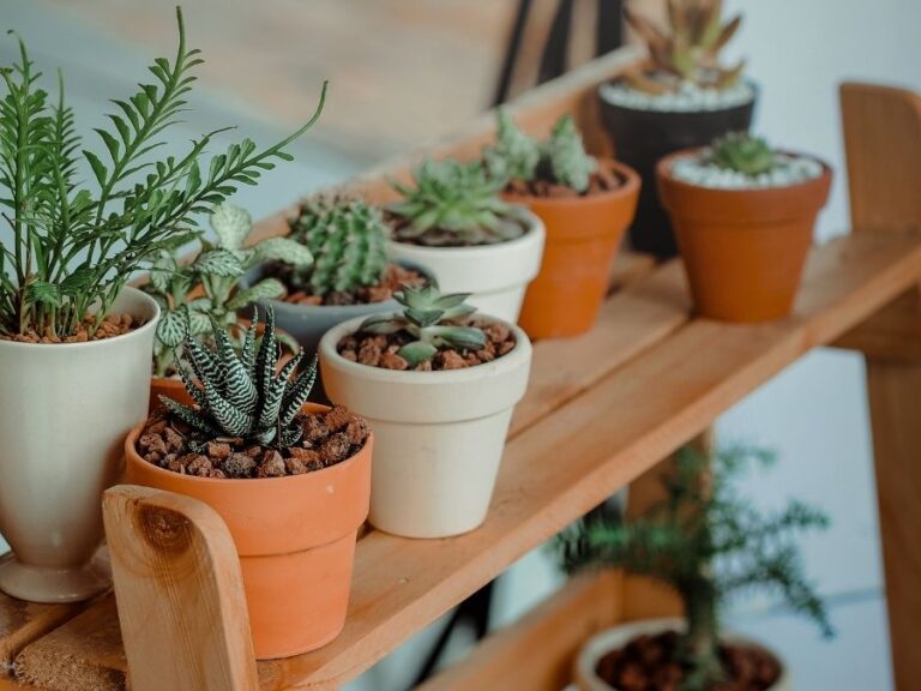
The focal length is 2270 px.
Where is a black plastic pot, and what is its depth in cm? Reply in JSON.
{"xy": [655, 146], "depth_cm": 143.0}
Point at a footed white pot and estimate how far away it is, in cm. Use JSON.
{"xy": [54, 445], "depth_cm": 94.1}
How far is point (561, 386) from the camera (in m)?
1.20
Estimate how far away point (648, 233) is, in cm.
148.6
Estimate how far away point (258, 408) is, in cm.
91.8
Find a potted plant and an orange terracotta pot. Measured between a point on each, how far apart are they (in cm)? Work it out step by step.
Potted plant: at (49, 294), depth ≈ 90.8 cm
Orange terracotta pot: at (284, 541), depth ≈ 89.9 cm
Offset across the image ≈ 13.6 cm
Depth offset = 90.8 − 89.9 = 0.9 cm
Straight-line distance = √(offset across the image² + depth offset²) = √(13.6² + 0.9²) = 13.6 cm
